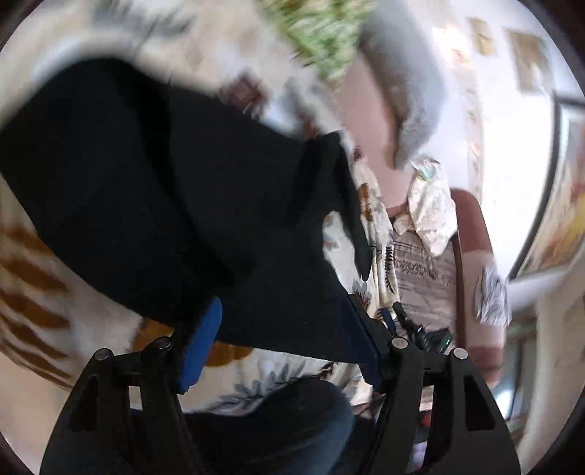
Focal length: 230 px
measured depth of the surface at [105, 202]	9 centimeters.
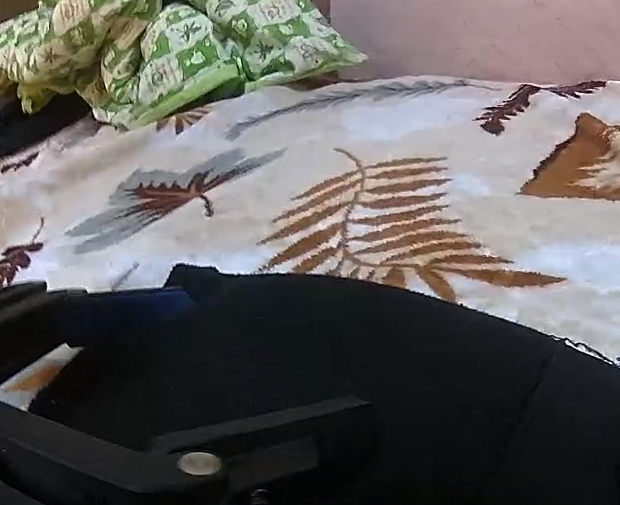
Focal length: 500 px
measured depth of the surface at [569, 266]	20 centimeters.
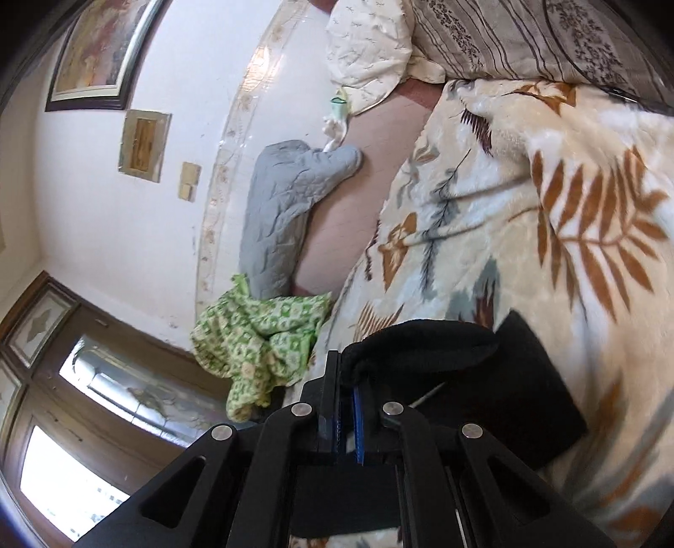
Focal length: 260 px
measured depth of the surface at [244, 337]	77 centimeters.
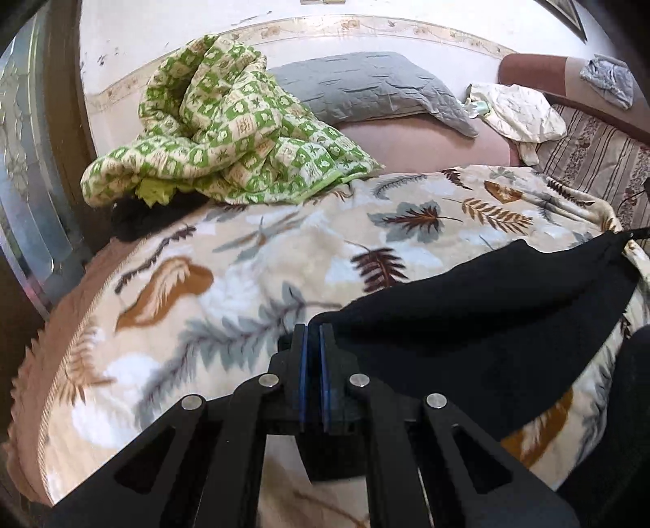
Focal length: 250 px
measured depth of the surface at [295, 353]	9 centimeters.
